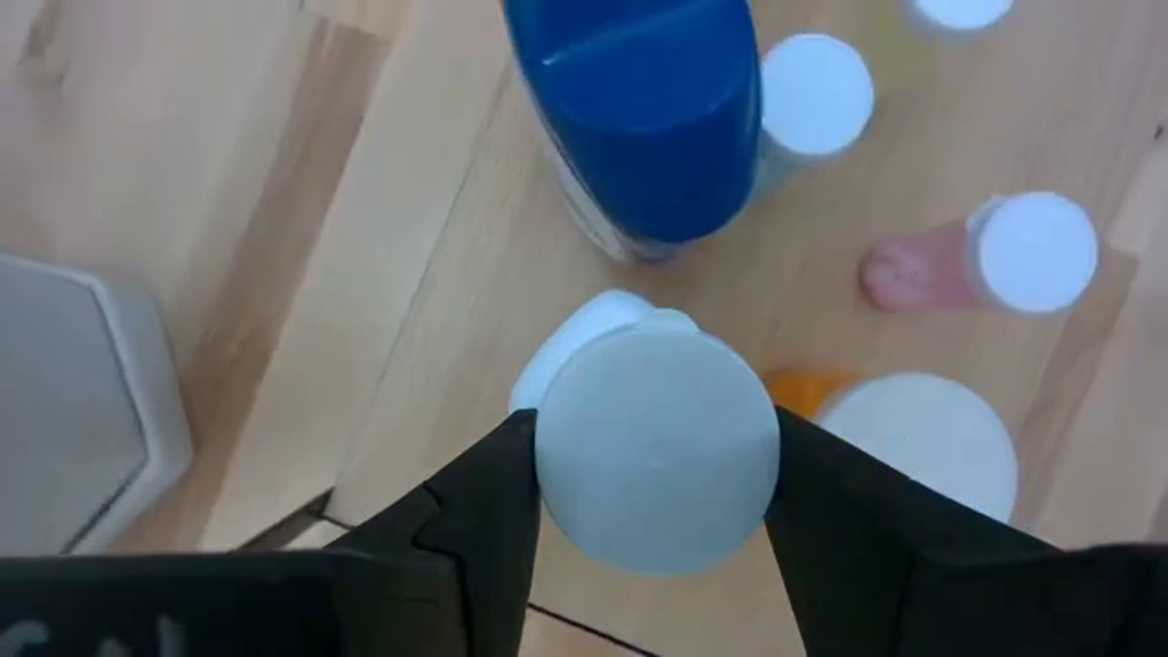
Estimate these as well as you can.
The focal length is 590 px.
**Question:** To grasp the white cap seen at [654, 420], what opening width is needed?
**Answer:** Approx. 40 mm

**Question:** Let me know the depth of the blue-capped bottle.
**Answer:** Approx. 98 mm

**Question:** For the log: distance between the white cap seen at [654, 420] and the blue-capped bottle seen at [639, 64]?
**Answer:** Approx. 59 mm

